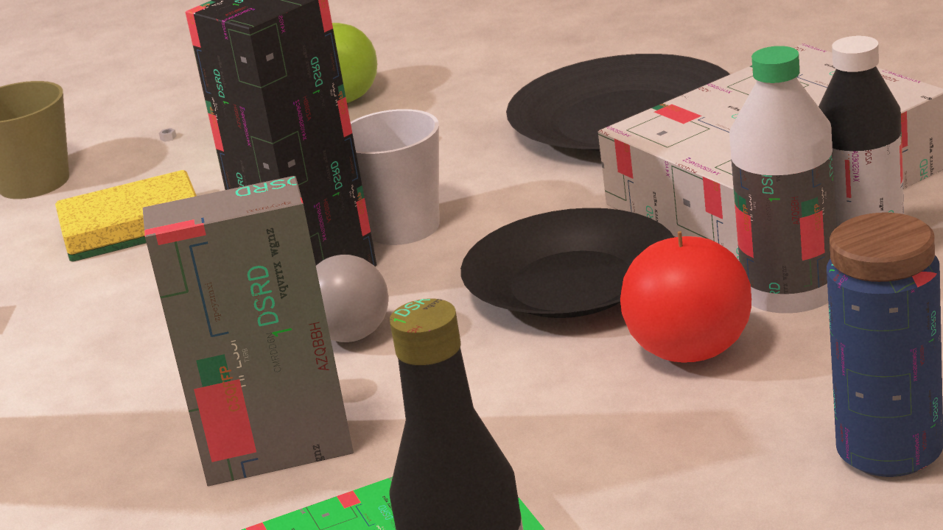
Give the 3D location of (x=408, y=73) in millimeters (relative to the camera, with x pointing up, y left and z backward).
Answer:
(178, 58, -1703)

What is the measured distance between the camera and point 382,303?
1257mm

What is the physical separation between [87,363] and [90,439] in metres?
0.10

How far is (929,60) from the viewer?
5.133 ft

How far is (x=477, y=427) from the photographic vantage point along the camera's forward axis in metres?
0.84

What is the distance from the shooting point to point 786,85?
117.5cm

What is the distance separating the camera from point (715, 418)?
1.13m

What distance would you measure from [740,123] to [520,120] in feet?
1.19

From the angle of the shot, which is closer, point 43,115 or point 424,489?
point 424,489

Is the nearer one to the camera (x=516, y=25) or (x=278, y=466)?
(x=278, y=466)

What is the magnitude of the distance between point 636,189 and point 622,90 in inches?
9.50

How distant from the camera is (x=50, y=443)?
1214 millimetres

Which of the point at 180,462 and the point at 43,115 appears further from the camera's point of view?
the point at 43,115

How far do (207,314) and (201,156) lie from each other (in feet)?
1.74

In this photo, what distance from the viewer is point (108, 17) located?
6.439 feet

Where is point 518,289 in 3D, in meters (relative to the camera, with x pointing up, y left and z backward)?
(-0.018, -0.033, -1.302)

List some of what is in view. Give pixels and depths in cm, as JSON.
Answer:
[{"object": "box", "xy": [248, 329], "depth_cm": 110.0}, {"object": "nut", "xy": [167, 135], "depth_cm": 163.7}]

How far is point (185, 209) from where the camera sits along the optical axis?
108.4cm
